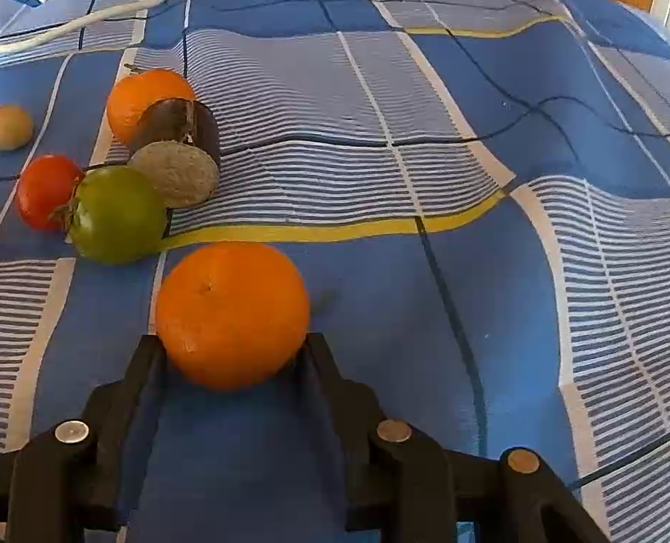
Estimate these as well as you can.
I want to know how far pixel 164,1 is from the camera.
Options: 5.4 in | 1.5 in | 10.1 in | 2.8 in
10.1 in
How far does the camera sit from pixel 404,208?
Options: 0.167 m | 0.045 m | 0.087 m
0.167 m
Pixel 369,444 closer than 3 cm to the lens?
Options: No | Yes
No
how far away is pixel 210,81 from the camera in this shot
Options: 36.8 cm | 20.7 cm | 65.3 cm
20.7 cm
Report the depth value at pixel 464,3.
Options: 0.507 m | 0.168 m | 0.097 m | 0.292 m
0.292 m
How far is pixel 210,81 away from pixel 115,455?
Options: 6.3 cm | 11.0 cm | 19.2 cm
19.2 cm
